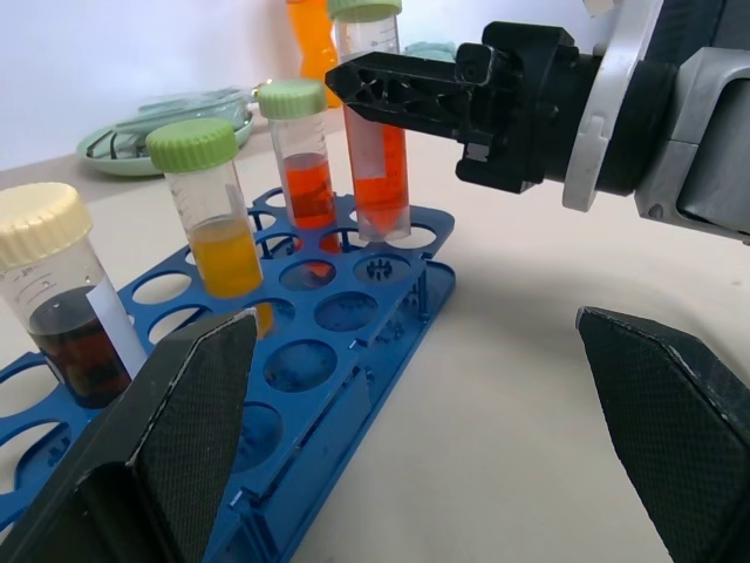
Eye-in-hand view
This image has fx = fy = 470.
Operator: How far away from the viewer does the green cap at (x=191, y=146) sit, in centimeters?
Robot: 17.5 cm.
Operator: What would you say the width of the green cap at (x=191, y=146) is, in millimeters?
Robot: 32 mm.
